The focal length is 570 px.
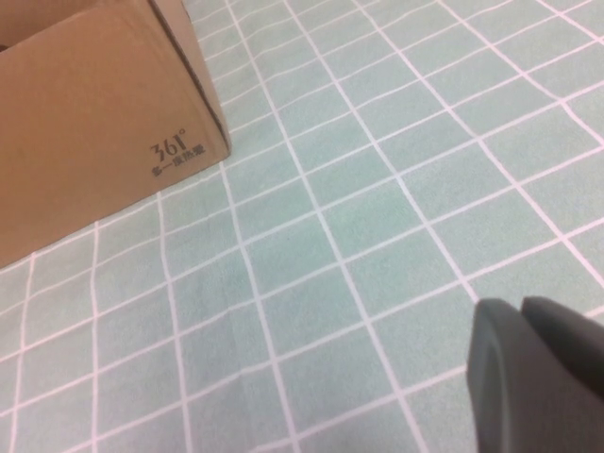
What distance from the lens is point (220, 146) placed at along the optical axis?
1.188ft

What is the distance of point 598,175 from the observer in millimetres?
245

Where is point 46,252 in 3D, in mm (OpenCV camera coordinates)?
(-165, 9, 377)

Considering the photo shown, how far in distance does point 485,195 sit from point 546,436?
20.1 centimetres

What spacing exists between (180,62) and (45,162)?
0.102 metres

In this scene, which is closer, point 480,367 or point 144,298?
point 480,367

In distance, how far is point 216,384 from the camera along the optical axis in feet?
0.816

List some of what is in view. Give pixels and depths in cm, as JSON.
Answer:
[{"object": "box", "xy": [85, 122], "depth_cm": 32.8}]

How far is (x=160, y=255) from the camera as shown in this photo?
330 mm

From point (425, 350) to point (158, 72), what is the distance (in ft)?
0.685

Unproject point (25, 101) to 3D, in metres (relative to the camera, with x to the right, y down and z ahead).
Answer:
(-0.147, -0.074, 0.311)

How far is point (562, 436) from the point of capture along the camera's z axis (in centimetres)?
7.2

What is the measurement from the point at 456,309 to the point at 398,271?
0.107ft

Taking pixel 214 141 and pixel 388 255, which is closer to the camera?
pixel 388 255

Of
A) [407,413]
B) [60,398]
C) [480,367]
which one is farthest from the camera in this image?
[60,398]

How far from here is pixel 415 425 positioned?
0.668ft

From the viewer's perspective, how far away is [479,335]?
0.115 meters

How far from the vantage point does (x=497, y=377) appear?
10.0 centimetres
